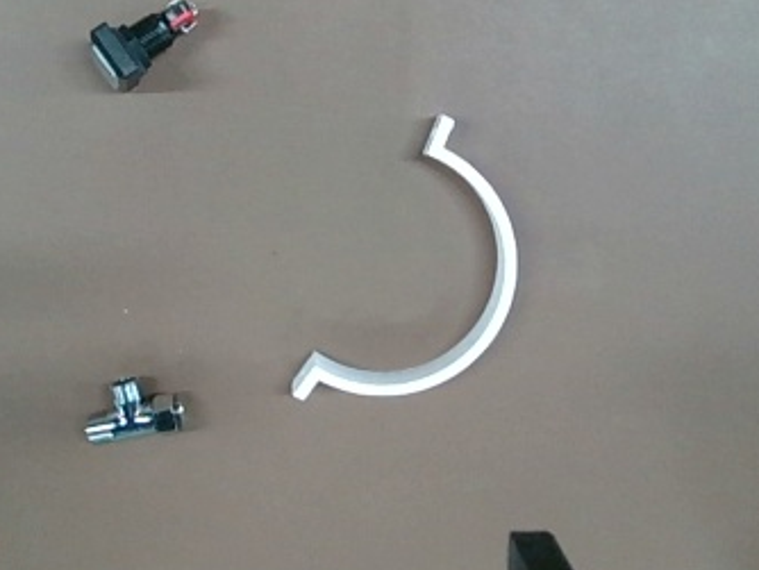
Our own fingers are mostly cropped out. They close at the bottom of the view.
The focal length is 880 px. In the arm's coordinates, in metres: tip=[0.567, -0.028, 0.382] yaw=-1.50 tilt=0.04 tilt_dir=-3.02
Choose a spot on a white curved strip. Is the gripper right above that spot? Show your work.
White curved strip: at (319, 371)
Where the gripper would land: (292, 242)
Gap right in the image ≈ 0.016 m
Gap up in the image ≈ -0.078 m
Image right, in the arm's axes = (cos(yaw), sin(yaw)) = (cos(-1.50), sin(-1.50)) = (0.071, -0.997)
Image up, in the arm's axes = (-sin(yaw), cos(yaw)) = (0.997, 0.071)
Move = gap right * image right + gap up * image up = 0.016 * (0.071, -0.997) + (-0.078) * (0.997, 0.071) = (-0.077, -0.021) m
Goal = tip + move = (0.567, -0.028) + (-0.077, -0.021) = (0.490, -0.049) m
Distance to move = sqrt((-0.077)^2 + (-0.021)^2) = 0.080 m
Lined up (within 0.02 m)? 0.080 >= 0.02, so no
